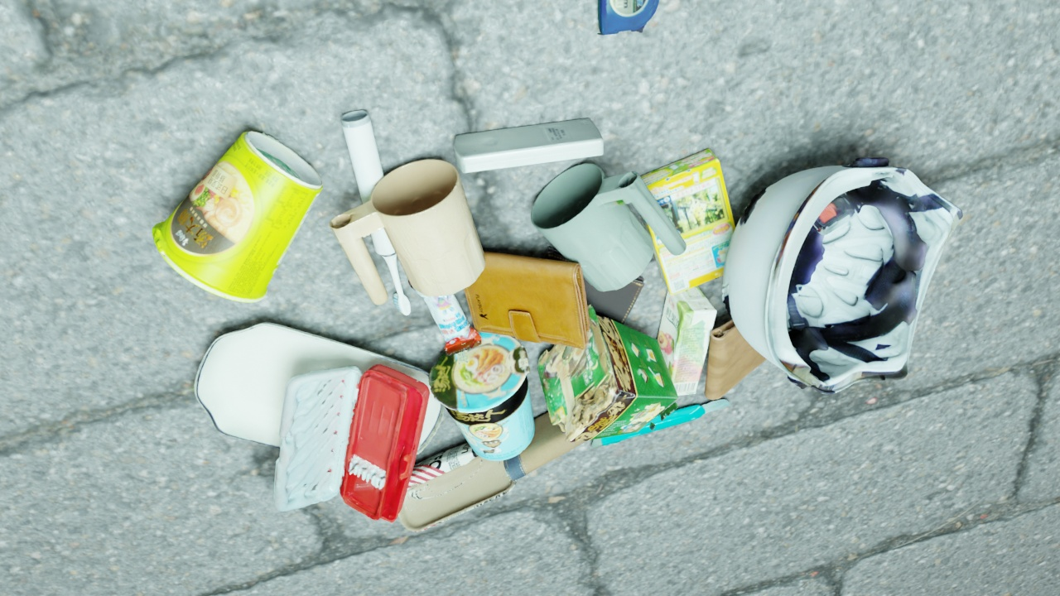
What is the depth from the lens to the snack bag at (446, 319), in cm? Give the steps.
Opposite edges: (420, 292), (448, 354)
Real span across the view ≈ 7.2 cm
Span in the image = sqrt((448 - 420)^2 + (354 - 292)^2) = 68 px
Focal length ≈ 760 px
Distance = focal length * real span / span in the image = 760 * 7.2 / 68 = 80.5 cm
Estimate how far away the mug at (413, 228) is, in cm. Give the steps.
Opposite edges: (391, 170), (453, 294)
Real span across the view ≈ 13.0 cm
Span in the image = sqrt((453 - 391)^2 + (294 - 170)^2) = 139 px
Distance = focal length * real span / span in the image = 760 * 13.0 / 139 = 71.1 cm
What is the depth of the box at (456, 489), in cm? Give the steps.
Opposite edges: (398, 516), (505, 469)
Real span across the view ≈ 14.1 cm
Span in the image = sqrt((505 - 398)^2 + (516 - 469)^2) = 117 px
Distance = focal length * real span / span in the image = 760 * 14.1 / 117 = 91.6 cm
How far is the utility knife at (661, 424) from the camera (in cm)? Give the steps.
Opposite edges: (594, 441), (729, 401)
Real span across the view ≈ 17.8 cm
Span in the image = sqrt((729 - 594)^2 + (441 - 401)^2) = 141 px
Distance = focal length * real span / span in the image = 760 * 17.8 / 141 = 95.9 cm
